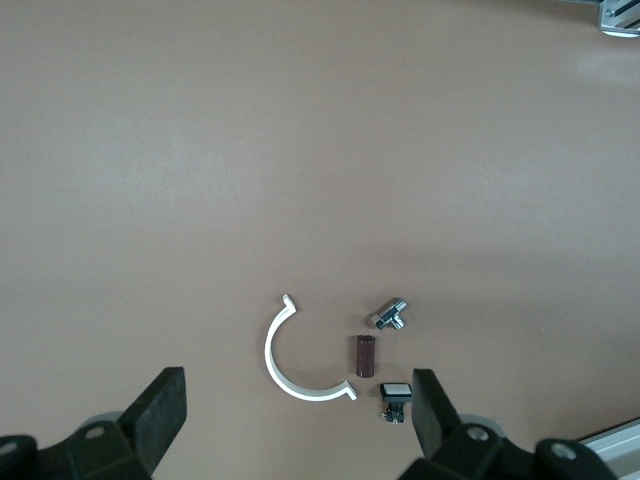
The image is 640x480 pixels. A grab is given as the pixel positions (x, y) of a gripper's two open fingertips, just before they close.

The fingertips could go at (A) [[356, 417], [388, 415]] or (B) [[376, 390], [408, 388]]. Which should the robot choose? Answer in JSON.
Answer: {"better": "B", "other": "finger_hits_object"}

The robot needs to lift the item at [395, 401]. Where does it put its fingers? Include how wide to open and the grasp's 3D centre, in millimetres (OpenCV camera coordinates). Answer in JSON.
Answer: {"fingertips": [[376, 404], [410, 395]], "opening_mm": 58, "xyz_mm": [116, 255, 634]}

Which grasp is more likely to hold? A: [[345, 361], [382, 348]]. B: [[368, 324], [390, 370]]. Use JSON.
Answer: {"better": "A", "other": "slips"}

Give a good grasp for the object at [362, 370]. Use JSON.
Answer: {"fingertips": [[350, 353], [378, 354]]}

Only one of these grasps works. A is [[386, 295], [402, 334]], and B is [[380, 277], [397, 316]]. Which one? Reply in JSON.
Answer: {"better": "A", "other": "finger_hits_object"}

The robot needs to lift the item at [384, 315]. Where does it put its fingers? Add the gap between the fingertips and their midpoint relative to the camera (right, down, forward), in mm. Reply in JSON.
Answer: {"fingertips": [[381, 302], [401, 331]], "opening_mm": 59, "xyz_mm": [110, 117, 624]}

